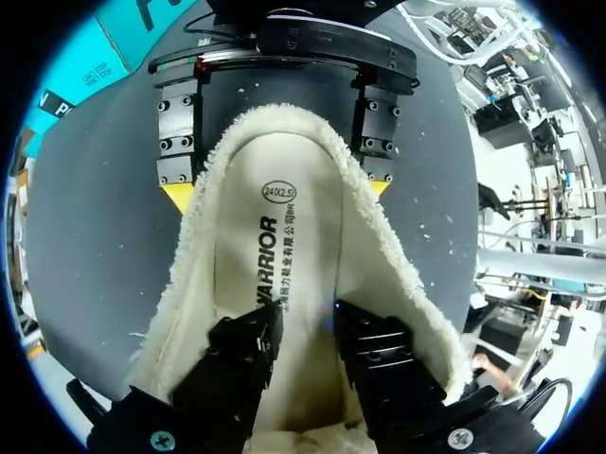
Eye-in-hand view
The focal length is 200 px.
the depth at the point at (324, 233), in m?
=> Estimated at 0.103 m.
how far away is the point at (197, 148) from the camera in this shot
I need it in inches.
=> Estimated at 3.1 in.
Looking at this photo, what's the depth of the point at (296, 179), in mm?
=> Estimated at 96 mm.
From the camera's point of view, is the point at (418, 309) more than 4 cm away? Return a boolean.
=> true
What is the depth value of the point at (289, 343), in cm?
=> Roughly 10.2 cm.
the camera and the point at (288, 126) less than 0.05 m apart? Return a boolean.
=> false
